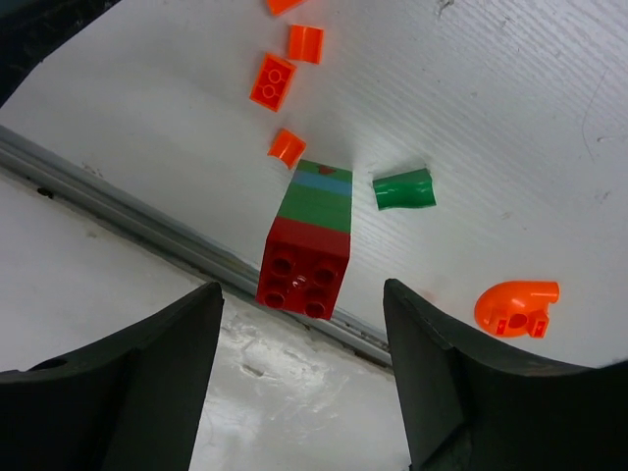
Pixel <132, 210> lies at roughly 25.0 centimetres from the camera.
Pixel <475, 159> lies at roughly 21.4 centimetres from the camera.
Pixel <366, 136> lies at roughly 21.3 centimetres from the camera.
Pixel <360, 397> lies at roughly 31.5 centimetres from the camera.
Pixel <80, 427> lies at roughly 6.1 centimetres from the camera.
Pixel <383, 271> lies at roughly 25.5 centimetres from the camera.
